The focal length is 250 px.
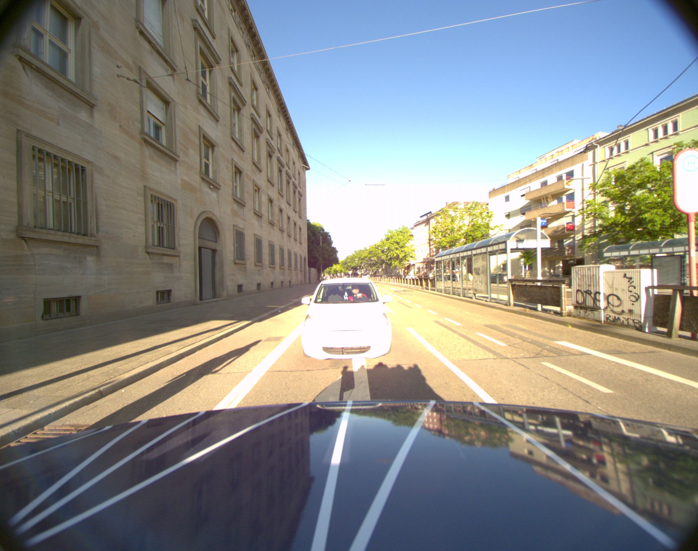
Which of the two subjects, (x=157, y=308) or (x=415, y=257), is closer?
(x=157, y=308)

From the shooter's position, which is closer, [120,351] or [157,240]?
[120,351]

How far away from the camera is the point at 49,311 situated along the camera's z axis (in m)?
6.17

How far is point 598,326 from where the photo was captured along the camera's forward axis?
614cm

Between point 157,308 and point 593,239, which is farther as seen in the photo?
point 593,239

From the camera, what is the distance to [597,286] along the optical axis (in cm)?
608

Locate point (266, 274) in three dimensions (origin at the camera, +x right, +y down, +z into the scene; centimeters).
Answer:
(-730, -37, 2124)

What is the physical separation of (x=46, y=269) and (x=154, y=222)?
12.1 feet

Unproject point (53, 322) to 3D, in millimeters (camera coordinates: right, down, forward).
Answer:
(-7466, 1121, 6164)

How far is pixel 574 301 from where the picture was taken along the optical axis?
6.73m

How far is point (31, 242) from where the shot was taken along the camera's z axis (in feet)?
18.5

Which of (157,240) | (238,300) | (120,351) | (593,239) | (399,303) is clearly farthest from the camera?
(593,239)

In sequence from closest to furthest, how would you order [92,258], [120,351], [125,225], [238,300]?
[120,351] < [92,258] < [125,225] < [238,300]

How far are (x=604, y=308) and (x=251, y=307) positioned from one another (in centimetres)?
1283

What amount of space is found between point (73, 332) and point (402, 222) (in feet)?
220

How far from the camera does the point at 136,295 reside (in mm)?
8493

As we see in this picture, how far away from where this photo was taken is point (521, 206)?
1462 inches

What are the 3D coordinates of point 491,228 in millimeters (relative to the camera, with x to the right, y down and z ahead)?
(23406, -8175, 40648)

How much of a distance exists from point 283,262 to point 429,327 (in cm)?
2105

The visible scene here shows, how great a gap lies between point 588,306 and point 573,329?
74 cm

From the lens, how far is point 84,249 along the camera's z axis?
22.2ft

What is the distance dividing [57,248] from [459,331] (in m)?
10.7

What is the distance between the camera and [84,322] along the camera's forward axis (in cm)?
680
